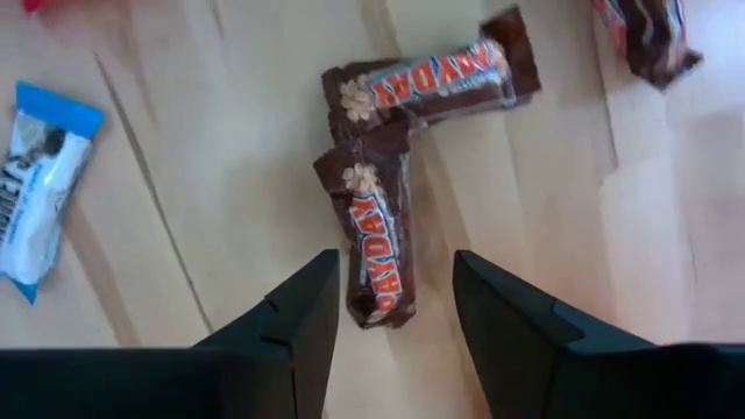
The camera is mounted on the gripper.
(1) Is the cookies-and-cream bar at (33,191) at a distance of less than 10 centimeters from the tips of the gripper fingers?
A: Yes B: No
Solution: B
(2) How far does the PayDay bars at (378,238) sit to either side of the jaws?
Solution: Left: 0.7 centimeters
(3) Along the line the hand is pointing, how far ahead of the fingertips does the PayDay bars at (378,238) lie?
A: 40.7 centimeters B: 9.9 centimeters C: 20.1 centimeters D: 4.9 centimeters
Solution: D
